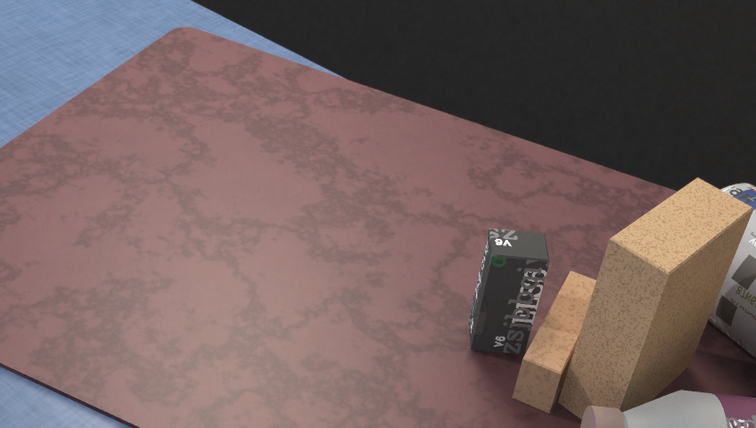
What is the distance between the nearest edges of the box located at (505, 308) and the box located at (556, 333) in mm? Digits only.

5

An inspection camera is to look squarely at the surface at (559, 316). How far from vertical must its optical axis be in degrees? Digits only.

0

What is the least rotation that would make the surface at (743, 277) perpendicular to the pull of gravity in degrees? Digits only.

62

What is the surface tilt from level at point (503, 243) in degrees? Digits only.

0

